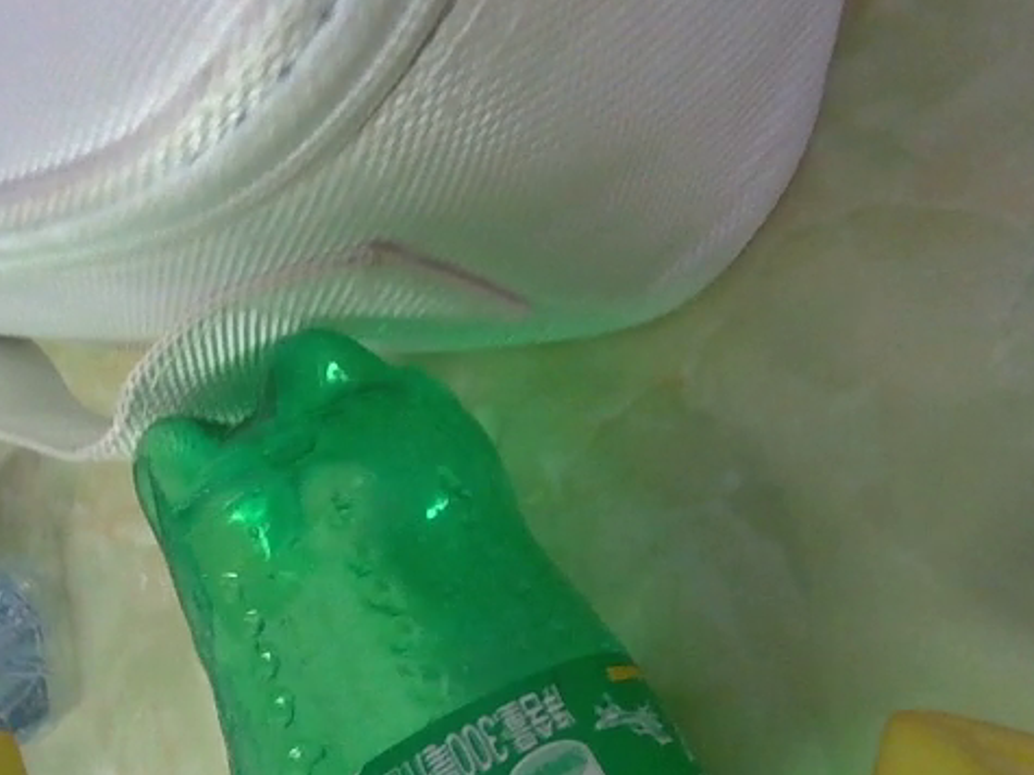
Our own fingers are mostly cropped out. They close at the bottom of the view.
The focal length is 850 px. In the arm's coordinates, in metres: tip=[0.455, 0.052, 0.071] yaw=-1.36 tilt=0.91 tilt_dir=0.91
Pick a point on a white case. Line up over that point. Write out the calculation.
White case: at (273, 103)
Going straight down, the gripper lands at: (448, 764)
Error right in the picture ≈ 0.013 m, ignoring height (the point only appears left of the landing spot because of the viewpoint)
Error up in the picture ≈ 0.059 m
Picture right, in the arm's axes = (cos(yaw), sin(yaw)) = (cos(-1.36), sin(-1.36)) = (0.209, -0.978)
Picture up, in the arm's axes = (-sin(yaw), cos(yaw)) = (0.978, 0.209)
Move = error right · picture right + error up · picture up = 0.013 · (0.209, -0.978) + 0.059 · (0.978, 0.209) = (0.060, 0.000) m
Target = tip + move = (0.455, 0.052) + (0.060, 0.000) = (0.515, 0.052) m
Length of the move = √(0.060² + 0.000²) = 0.060 m
Already lined up (within 0.02 m)? 0.060 ≥ 0.02, so no
